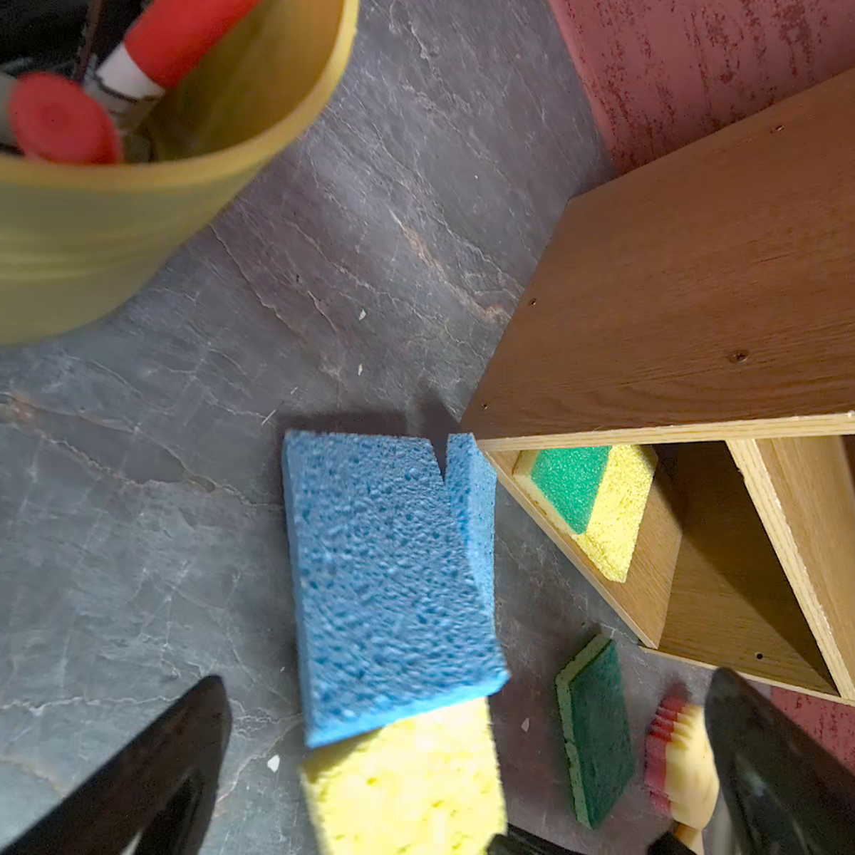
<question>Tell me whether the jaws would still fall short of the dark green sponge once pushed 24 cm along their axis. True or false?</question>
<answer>false</answer>
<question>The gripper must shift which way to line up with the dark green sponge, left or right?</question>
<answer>right</answer>
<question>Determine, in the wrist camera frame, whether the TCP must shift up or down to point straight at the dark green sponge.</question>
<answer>down</answer>
